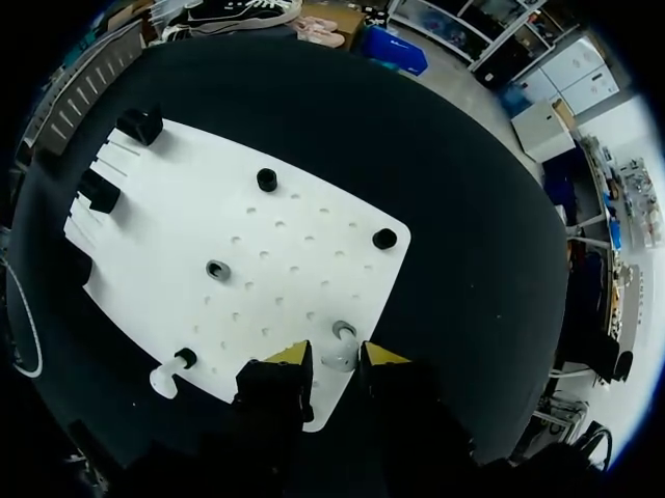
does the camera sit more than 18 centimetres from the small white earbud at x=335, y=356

no

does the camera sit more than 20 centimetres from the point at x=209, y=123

no

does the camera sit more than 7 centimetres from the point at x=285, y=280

yes

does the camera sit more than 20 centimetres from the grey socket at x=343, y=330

no

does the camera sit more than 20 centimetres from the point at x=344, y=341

no

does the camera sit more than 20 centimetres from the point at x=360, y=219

no

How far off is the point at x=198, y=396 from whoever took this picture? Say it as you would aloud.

eleven centimetres

